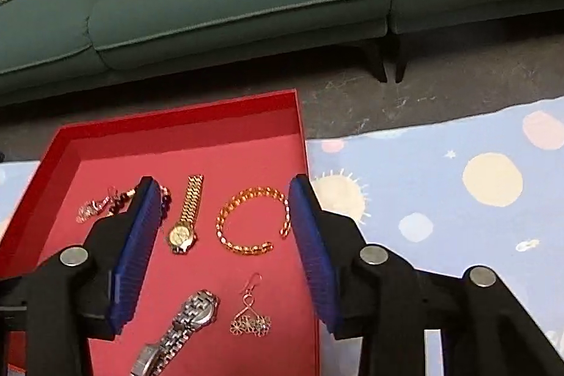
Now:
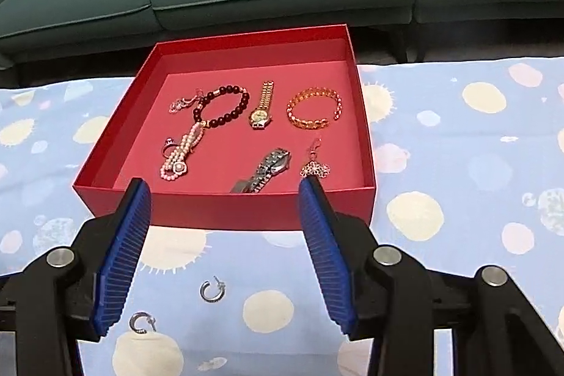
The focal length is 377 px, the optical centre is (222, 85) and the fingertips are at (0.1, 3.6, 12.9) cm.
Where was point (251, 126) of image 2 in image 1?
[170, 250]
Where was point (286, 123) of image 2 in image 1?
[216, 246]
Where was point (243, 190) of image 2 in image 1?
[151, 360]
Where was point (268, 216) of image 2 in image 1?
out of view
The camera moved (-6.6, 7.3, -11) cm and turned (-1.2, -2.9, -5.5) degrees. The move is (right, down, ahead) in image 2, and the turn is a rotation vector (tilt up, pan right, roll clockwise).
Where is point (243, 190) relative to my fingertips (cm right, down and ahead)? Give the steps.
Same point in image 1: (151, 360)
Lens distortion: too large to triangulate
Depth by eye: about 30.7 cm
Right of the camera: about 1.7 cm
Down from the camera: about 8.8 cm
From the fingertips = (right, down, depth) - fingertips = (1.7, 8.8, 30.7) - (0.1, 3.6, 12.9) = (1.6, 5.2, 17.8) cm
Would closing now pinch that exact spot? no
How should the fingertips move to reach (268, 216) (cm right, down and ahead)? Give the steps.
Same point in image 1: out of view, so can't triangulate
Depth by eye: about 26.2 cm
Right of the camera: about 3.3 cm
Down from the camera: about 9.5 cm
From the fingertips = (right, down, depth) - fingertips = (3.3, 9.5, 26.2) - (0.1, 3.6, 12.9) = (3.2, 5.9, 13.3) cm
Would closing now pinch that exact spot? no
